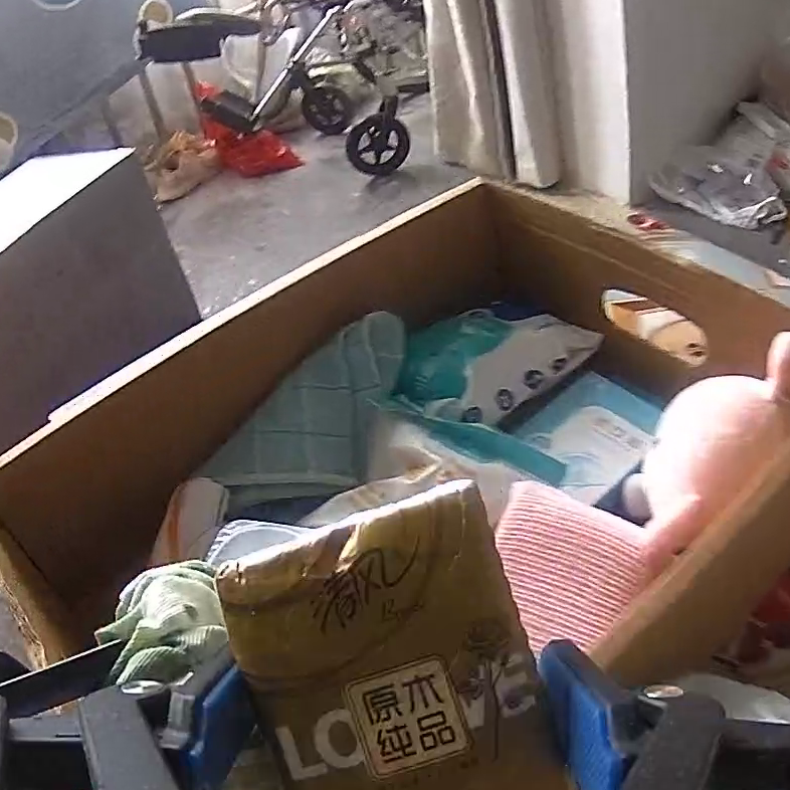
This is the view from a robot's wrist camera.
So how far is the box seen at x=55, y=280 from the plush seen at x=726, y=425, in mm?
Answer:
1157 millimetres
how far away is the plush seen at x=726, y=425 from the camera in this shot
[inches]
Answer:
13.9 inches
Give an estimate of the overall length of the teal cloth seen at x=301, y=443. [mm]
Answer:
136 millimetres
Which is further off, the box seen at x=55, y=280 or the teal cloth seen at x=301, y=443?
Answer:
the box
